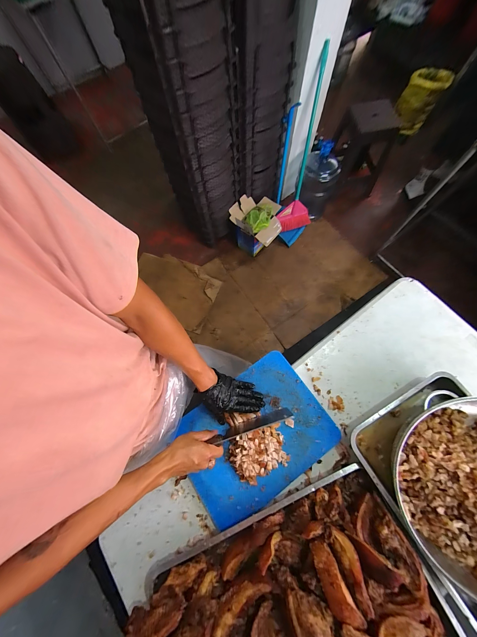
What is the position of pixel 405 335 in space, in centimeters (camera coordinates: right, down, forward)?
(51.7, 5.3, 66.5)

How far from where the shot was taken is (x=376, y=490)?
51.2cm

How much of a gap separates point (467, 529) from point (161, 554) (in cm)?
69.5

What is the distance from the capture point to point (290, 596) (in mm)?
442

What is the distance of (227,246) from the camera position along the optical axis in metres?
1.55

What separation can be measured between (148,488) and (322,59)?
1.68 metres

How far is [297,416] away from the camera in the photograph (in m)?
0.60

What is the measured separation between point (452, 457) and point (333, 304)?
1023 millimetres

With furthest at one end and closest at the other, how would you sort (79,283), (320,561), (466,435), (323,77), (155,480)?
1. (323,77)
2. (466,435)
3. (320,561)
4. (155,480)
5. (79,283)

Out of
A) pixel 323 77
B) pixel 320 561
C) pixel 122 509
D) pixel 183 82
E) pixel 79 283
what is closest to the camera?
pixel 79 283

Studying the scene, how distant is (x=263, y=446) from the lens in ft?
1.87

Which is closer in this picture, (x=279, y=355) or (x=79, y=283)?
(x=79, y=283)

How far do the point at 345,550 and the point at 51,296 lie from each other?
72.2cm

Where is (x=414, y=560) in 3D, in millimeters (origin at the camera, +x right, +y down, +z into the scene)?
(371, 509, 454)

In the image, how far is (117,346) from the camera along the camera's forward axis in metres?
0.32

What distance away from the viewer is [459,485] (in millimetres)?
463

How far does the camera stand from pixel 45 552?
0.28m

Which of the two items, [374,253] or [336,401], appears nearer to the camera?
[336,401]

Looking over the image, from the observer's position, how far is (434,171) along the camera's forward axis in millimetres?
1426

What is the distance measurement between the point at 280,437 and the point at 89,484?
43.8 centimetres

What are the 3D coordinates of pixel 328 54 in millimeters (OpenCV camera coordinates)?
(404, -1179, 962)

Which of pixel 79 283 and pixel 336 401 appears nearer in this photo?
pixel 79 283

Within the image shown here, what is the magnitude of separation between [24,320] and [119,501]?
0.36 meters
